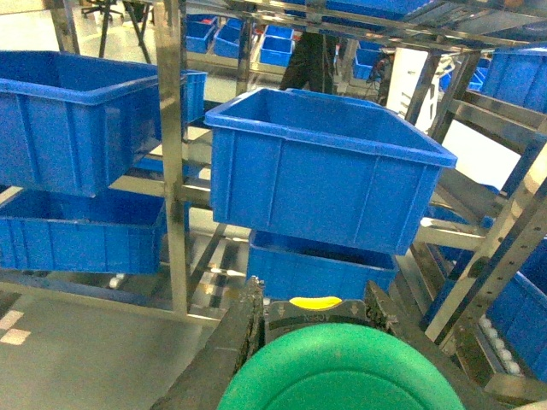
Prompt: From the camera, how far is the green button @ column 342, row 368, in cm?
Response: Depth: 6.4 cm.

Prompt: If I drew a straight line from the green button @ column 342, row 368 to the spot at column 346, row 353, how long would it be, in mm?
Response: Just about 3 mm.

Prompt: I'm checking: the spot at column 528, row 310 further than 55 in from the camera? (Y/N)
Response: N

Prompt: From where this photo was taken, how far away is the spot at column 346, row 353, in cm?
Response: I'd say 6.5 cm.

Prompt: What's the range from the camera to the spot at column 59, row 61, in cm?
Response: Estimated at 88.9 cm.

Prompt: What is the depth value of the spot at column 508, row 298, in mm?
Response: Close to 902 mm.

